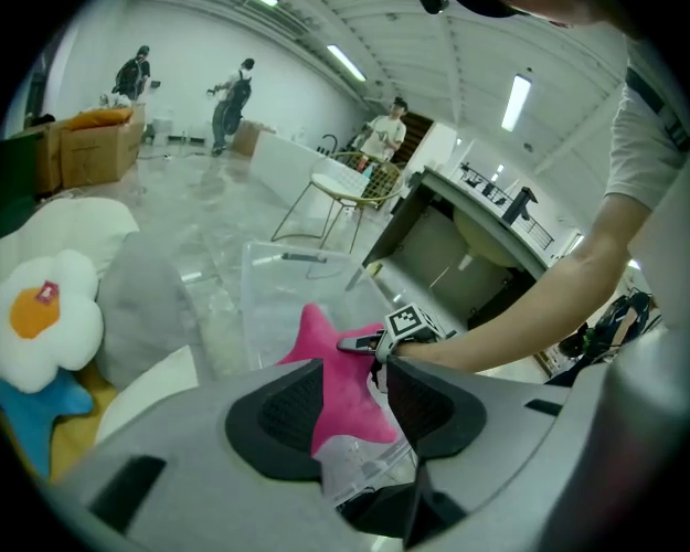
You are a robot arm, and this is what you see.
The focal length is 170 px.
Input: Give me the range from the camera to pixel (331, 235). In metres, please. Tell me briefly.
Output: Approximately 1.47 m.
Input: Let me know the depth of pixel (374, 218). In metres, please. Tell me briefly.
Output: Somewhere near 2.93 m.
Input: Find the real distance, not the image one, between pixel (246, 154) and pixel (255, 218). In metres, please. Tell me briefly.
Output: roughly 2.76 m
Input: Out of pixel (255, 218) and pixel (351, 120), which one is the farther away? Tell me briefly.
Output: Pixel (351, 120) is the more distant one.
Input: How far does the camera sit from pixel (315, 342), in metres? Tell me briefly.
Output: 0.34 m.
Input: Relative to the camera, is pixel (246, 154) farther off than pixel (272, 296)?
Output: Yes.
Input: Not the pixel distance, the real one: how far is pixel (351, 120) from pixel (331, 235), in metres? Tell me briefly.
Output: I'd say 5.26 m.
